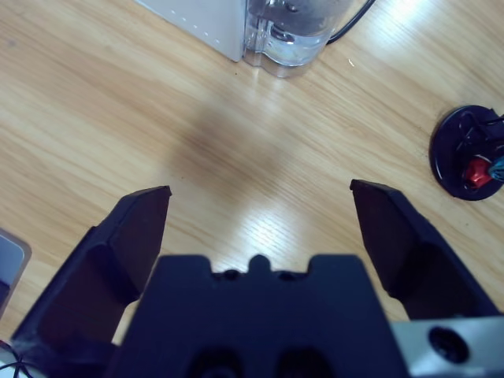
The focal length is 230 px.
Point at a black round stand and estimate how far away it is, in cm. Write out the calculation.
Location: (465, 135)
Opposite edges: (466, 106), (466, 199)
Apparent span = 199 - 106 = 93 px
Physical span ≈ 10.7 cm
Distance from the camera = focal length * physical span / apparent span = 230 * 10.7 / 93 = 26.5 cm
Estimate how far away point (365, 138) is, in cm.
26.2
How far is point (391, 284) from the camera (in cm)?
8.7
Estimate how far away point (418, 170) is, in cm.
27.0
